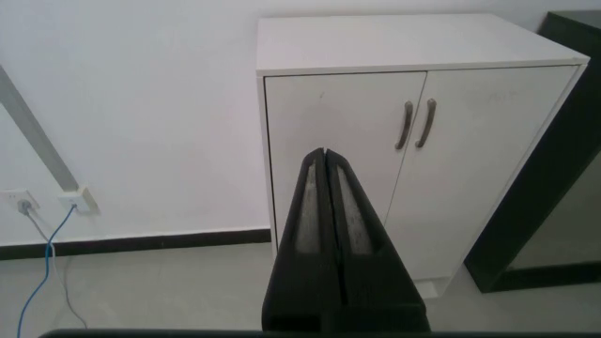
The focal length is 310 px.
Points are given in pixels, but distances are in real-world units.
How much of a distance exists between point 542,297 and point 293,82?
4.259ft

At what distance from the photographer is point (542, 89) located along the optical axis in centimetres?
58.5

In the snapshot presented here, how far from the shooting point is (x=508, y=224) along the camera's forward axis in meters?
0.974

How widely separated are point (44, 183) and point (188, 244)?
536mm

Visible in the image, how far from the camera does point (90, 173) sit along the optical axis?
39.99 inches

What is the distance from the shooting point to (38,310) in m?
1.129

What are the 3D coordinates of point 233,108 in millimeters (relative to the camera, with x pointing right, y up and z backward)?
(-195, 189, -906)

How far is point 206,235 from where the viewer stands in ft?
4.126

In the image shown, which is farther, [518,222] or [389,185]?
[518,222]

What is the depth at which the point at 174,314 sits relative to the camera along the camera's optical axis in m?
1.112

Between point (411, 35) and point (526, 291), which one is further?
point (526, 291)

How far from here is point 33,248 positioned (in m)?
1.227

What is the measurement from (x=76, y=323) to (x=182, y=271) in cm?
36.8

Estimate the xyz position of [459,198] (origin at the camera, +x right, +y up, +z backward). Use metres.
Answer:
(0.401, -0.064, -0.774)

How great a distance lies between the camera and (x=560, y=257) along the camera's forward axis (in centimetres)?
107.5

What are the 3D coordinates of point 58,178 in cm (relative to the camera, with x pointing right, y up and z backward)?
(-78.1, -1.9, -99.1)

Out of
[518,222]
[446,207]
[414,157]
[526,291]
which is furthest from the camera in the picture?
[526,291]

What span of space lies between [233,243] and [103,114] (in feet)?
2.266

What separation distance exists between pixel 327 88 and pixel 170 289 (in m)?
1.026

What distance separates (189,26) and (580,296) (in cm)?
163.4

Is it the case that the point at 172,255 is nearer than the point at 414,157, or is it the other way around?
the point at 414,157

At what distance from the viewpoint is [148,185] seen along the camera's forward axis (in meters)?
1.074

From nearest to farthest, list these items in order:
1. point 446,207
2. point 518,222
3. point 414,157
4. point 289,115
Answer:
1. point 289,115
2. point 414,157
3. point 446,207
4. point 518,222
